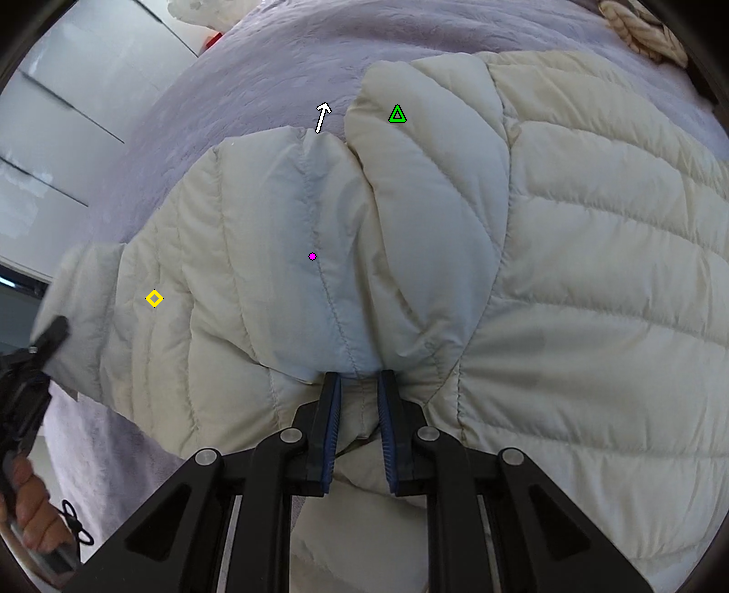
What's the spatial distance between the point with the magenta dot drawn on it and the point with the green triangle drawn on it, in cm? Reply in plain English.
I'd say 6.7 cm.
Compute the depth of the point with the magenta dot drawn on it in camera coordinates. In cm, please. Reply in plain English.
Around 9.5 cm.
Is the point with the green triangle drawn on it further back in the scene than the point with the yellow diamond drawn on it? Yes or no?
No.
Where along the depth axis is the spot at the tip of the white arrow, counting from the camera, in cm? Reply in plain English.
15.2 cm.
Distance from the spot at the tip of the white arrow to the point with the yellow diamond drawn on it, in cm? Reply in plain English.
Estimated: 17.1 cm.
